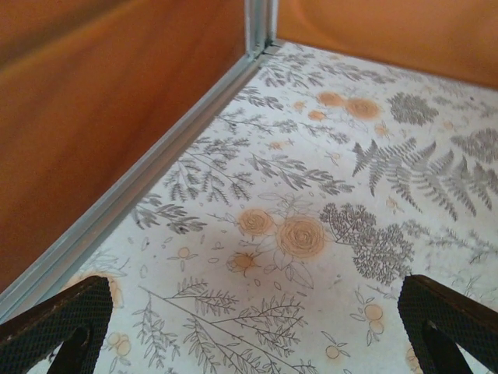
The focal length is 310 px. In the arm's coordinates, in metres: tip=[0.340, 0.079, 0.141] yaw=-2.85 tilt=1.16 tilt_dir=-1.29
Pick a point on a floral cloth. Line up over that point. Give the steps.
Floral cloth: at (343, 178)
Spot straight below the gripper: (250, 368)
Offset right in the picture ≈ 0.091 m
Offset up in the picture ≈ 0.161 m
Picture right, in the arm's axes = (cos(yaw), sin(yaw)) = (cos(-2.85), sin(-2.85)) = (-0.958, -0.287)
Picture up, in the arm's axes = (-sin(yaw), cos(yaw)) = (0.287, -0.958)
Move = offset right × picture right + offset up × picture up = 0.091 × (-0.958, -0.287) + 0.161 × (0.287, -0.958) = (-0.041, -0.180) m
Target = tip + move = (0.340, 0.079) + (-0.041, -0.180) = (0.299, -0.101) m
Length of the move = √((-0.041)² + (-0.180)²) = 0.185 m
Already lined up (within 0.02 m)? 0.185 ≥ 0.02, so no
